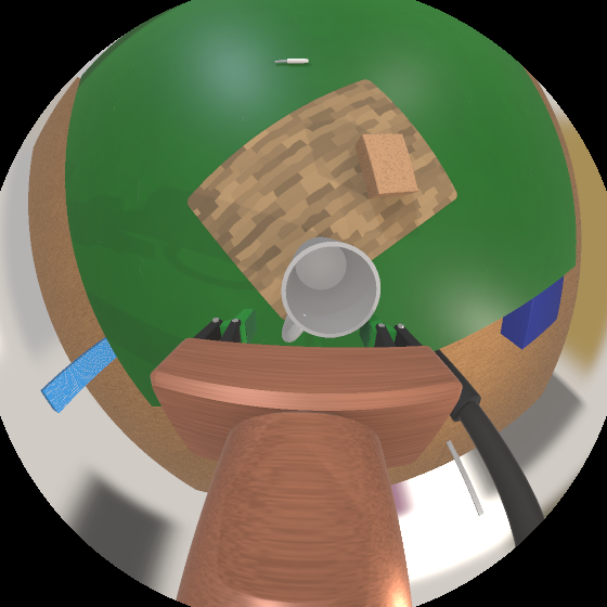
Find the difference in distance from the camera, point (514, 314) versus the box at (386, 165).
That's about 90.5 cm.
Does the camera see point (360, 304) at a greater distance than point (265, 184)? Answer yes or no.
no
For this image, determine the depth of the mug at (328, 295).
Depth: 22.1 cm.
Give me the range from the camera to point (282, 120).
That's 17.3 cm.
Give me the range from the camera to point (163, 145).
Looks like 17.6 cm.
